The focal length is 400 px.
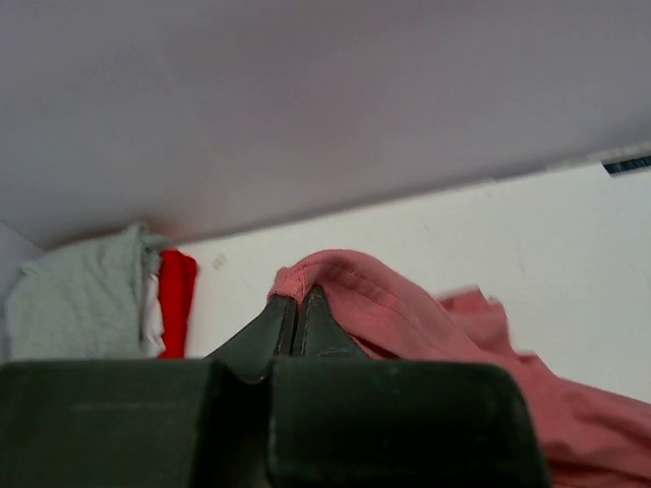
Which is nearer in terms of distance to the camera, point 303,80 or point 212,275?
point 303,80

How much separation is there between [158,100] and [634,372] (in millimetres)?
728

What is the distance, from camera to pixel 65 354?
1.876 ft

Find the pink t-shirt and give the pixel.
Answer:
(407,306)

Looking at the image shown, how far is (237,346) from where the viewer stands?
0.09 metres

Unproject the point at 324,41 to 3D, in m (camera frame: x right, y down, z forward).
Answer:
(0.009, -0.254, 0.488)

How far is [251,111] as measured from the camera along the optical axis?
55.7 centimetres

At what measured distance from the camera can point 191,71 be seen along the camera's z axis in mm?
497

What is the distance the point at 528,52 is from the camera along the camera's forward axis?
1.766 feet

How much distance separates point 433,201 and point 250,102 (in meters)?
0.38

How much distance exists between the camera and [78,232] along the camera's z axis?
28.04 inches

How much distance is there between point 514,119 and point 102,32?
0.59m

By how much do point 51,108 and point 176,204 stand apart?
0.23m

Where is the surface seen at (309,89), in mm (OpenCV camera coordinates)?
(-11, -215, 542)

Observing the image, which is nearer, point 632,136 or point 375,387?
point 375,387

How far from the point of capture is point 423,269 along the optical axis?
662 mm

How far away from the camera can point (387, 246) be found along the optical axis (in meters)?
0.70

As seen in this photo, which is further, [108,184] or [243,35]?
[108,184]
